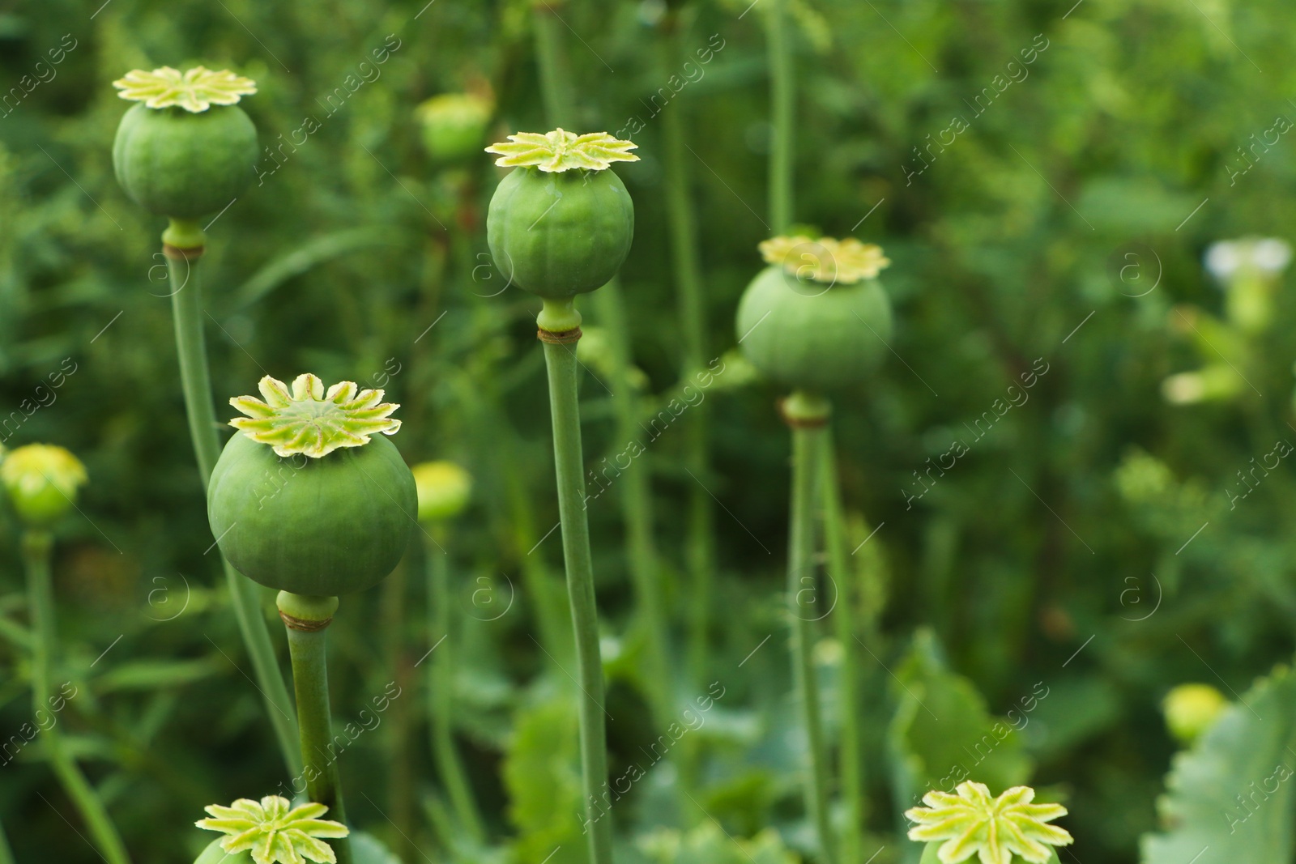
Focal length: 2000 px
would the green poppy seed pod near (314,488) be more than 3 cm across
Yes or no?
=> Yes
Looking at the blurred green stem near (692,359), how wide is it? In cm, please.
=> 0.8 cm
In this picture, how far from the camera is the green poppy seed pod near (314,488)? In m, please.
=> 0.435 m
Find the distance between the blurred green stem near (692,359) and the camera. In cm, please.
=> 73.6 cm
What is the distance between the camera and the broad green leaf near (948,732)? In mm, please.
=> 679 mm
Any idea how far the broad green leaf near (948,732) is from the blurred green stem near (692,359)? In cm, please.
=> 16.4 cm
